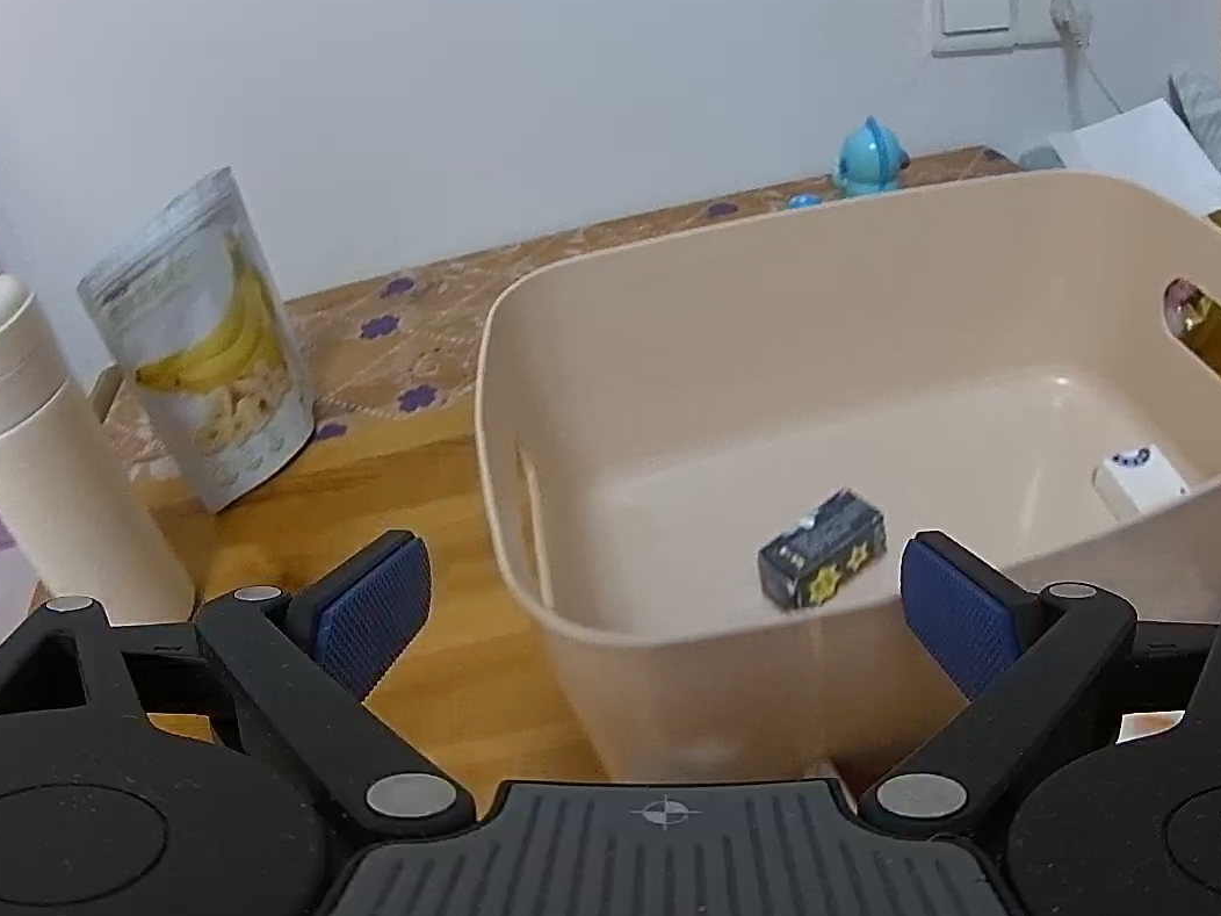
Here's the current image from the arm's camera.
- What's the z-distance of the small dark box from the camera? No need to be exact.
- 327 mm
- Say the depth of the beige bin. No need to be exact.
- 407 mm
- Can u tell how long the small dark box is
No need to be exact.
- 56 mm
